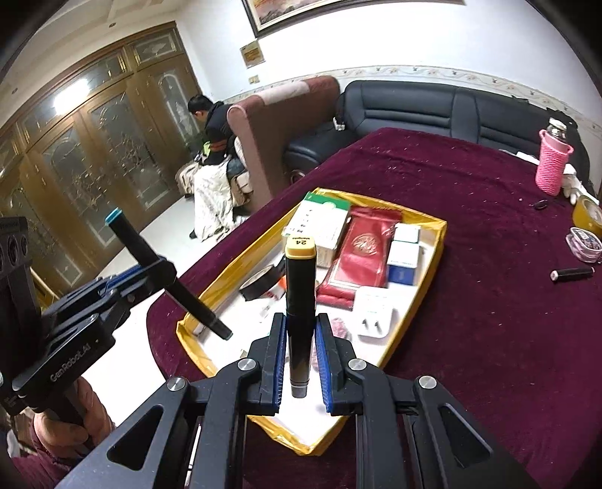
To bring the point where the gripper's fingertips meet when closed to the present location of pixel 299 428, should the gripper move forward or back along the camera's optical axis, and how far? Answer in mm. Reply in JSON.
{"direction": "forward", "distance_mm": 49}

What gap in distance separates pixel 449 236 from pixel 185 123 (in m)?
3.329

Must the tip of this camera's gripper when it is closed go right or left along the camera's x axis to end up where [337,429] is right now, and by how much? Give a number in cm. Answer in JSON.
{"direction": "right", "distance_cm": 3.3}

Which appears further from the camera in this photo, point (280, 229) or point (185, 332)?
point (280, 229)

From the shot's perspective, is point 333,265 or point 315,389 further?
point 333,265

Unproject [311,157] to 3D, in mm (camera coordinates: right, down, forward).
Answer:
(84, -607, 1282)

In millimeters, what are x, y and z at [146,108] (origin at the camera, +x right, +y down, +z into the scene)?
(-1892, -1894, 1959)

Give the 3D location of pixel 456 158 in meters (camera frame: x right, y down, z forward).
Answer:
(0.397, -0.252, 0.434)

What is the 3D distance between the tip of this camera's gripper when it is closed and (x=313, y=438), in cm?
13.6

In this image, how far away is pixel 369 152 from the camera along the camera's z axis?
0.526 m

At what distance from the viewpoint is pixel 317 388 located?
0.664 ft

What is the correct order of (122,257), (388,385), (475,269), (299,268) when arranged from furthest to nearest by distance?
(122,257) → (475,269) → (299,268) → (388,385)

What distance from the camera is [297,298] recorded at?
10.4 cm

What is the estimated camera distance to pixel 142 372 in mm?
1139

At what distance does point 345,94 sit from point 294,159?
68.3 cm

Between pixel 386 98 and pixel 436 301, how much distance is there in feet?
4.973

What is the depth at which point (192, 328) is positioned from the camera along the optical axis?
0.265m

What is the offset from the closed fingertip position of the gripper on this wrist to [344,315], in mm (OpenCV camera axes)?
(52, 26, 123)

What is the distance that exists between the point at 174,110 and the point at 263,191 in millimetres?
2176

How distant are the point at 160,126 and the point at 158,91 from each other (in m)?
0.499

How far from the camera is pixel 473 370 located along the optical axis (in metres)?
0.165

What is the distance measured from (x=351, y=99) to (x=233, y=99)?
1779 mm

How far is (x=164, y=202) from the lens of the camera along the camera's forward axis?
2625mm

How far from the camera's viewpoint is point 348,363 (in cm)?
8.0

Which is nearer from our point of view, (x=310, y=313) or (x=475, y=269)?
(x=310, y=313)

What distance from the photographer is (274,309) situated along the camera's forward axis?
0.263m

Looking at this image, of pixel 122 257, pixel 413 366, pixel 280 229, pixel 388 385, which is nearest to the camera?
pixel 388 385
